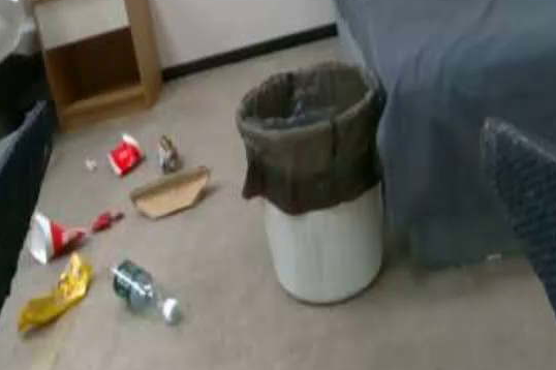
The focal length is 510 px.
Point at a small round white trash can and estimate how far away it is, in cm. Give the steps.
Location: (329, 248)
Edges: (272, 255), (383, 239)
Apparent span = √((383 − 272)² + (255 − 239)²) = 112 px
Real span ≈ 19.0 cm
Distance = focal length × real span ÷ apparent span = 510 × 19.0 ÷ 112 = 86.5 cm
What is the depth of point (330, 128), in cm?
75.0
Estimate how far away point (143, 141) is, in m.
1.75
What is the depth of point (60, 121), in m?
2.04
